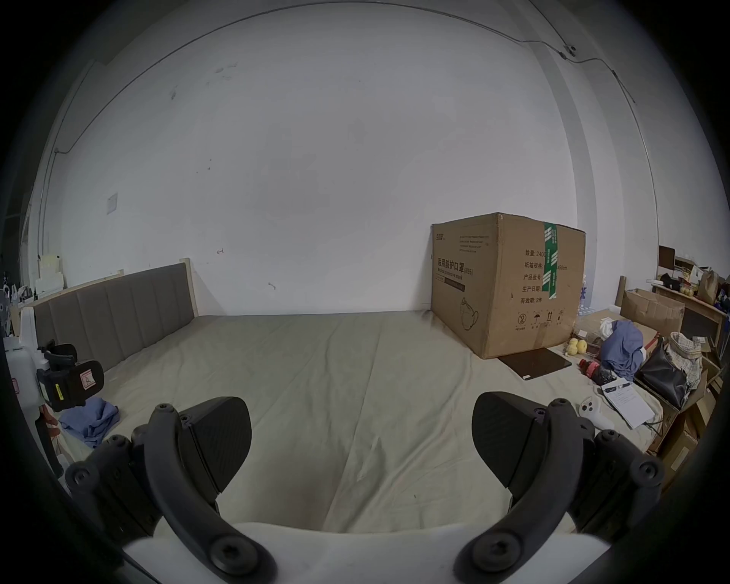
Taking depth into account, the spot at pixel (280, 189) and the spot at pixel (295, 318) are 72 cm apart.
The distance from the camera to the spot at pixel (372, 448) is 36 cm.
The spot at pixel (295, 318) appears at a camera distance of 110 cm.
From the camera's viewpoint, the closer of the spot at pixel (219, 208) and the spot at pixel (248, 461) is the spot at pixel (248, 461).
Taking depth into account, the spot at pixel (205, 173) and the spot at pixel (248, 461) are 148 cm apart.
